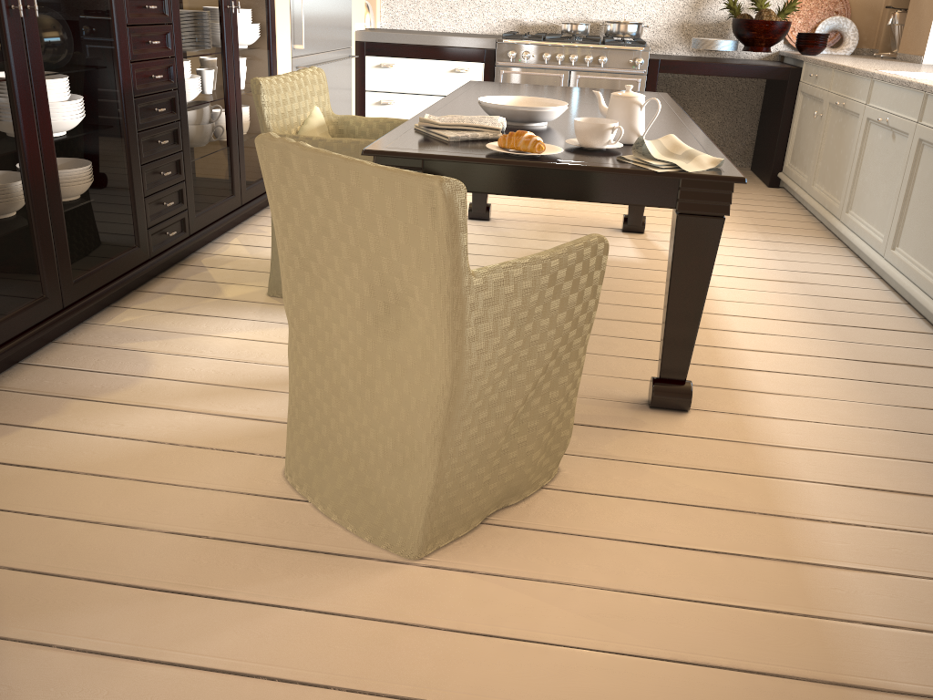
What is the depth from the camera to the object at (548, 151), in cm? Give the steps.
Opposite edges: (486, 147), (563, 150)
True size across the view ≈ 19.5 cm
Apparent size = √((563 - 486)² + (150 - 147)²) = 77 px
Focal length ≈ 810 px
Depth = focal length · true size / apparent size = 810 · 19.5 / 77 = 205.1 cm
